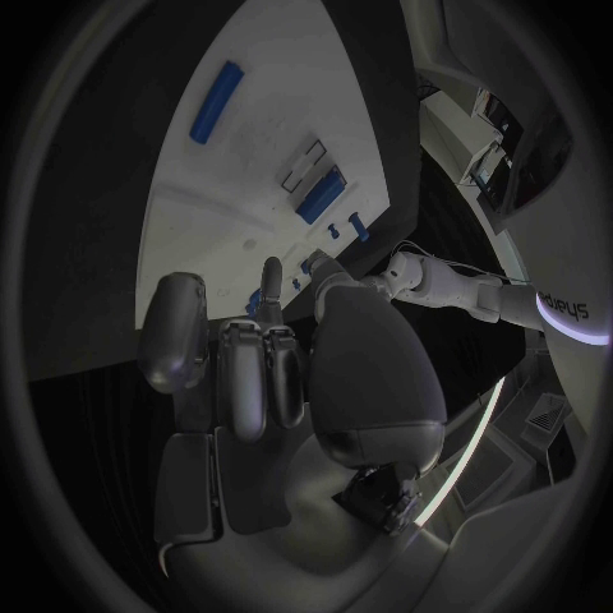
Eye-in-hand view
The z-distance from the camera to the spot at pixel (325,188) is 18.0 cm.
The z-distance from the camera to the spot at pixel (256,171) is 14.9 cm.
The z-distance from the camera to the spot at pixel (409,203) is 38.1 cm.
The z-distance from the camera to the spot at pixel (256,148) is 12.9 cm.
The z-distance from the camera to the spot at pixel (409,146) is 20.8 cm.
